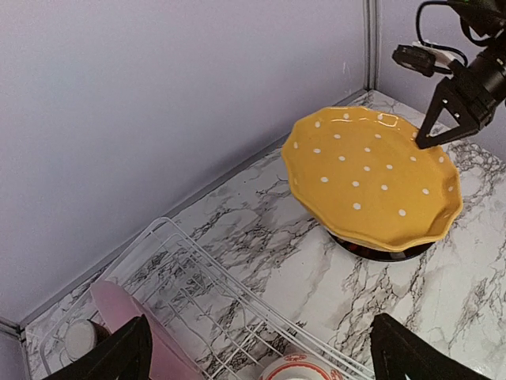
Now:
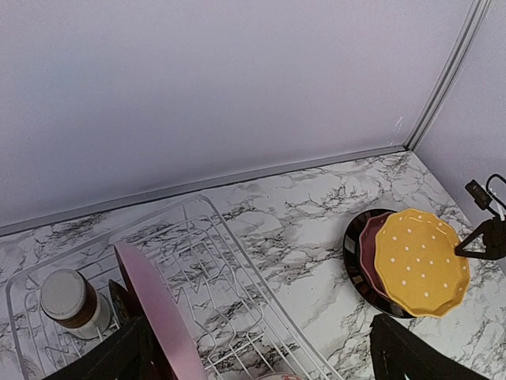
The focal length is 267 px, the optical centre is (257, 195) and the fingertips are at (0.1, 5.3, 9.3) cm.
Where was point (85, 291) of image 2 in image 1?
[95, 332]
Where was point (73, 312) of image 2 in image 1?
[89, 350]
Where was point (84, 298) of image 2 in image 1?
[95, 339]
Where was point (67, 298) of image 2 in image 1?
[82, 343]
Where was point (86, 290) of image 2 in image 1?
[96, 332]
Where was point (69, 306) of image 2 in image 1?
[85, 348]
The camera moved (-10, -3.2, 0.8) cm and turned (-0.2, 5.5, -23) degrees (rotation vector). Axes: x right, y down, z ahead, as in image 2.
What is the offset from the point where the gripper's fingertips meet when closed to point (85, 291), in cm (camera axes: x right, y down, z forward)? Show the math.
Match in image 1: (95, 332)
Lens distortion: too large to triangulate
Estimated depth ~ 24.8 cm
Right of the camera ~ -19.7 cm
Down from the camera ~ 10.9 cm
From the fingertips = (right, down, depth) - fingertips = (-19.7, 10.9, 24.8) - (0.1, 5.3, 9.3) = (-19.8, 5.6, 15.5) cm
Is that point where the fingertips would close? no
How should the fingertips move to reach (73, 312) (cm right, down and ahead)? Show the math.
Match in image 1: (89, 350)
Lens distortion: too large to triangulate
Estimated depth ~ 22.8 cm
Right of the camera ~ -20.4 cm
Down from the camera ~ 12.9 cm
From the fingertips = (right, down, depth) - fingertips = (-20.4, 12.9, 22.8) - (0.1, 5.3, 9.3) = (-20.5, 7.6, 13.5) cm
Is that point where the fingertips would close? no
